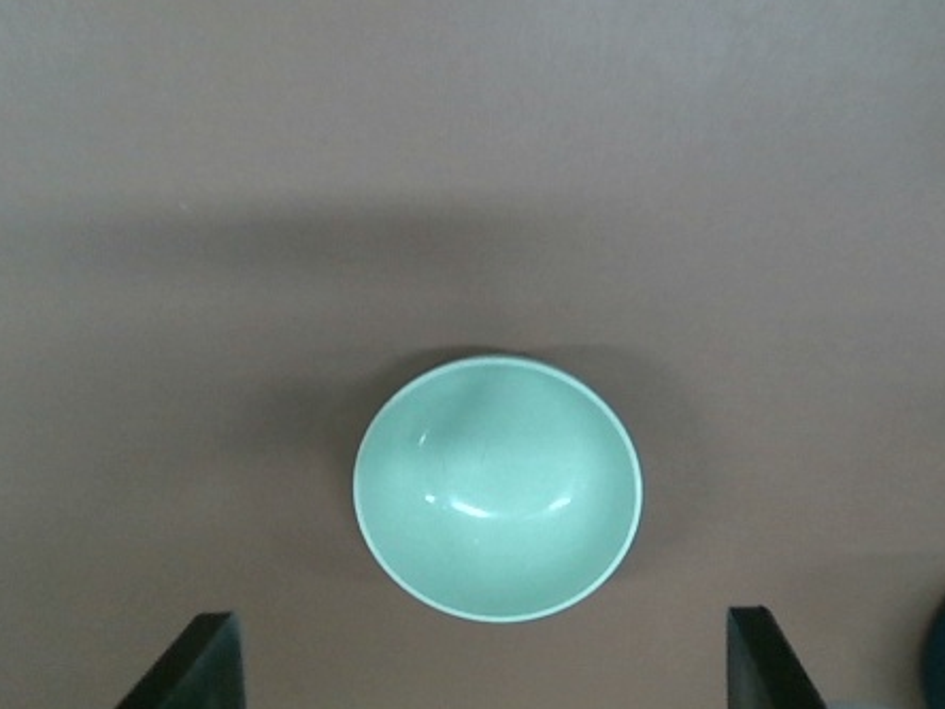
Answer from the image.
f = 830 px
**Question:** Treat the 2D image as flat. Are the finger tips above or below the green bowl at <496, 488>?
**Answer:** below

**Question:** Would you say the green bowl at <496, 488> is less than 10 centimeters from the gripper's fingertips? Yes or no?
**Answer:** no

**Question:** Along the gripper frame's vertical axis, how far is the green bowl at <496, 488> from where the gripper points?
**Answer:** 6.0 centimeters down

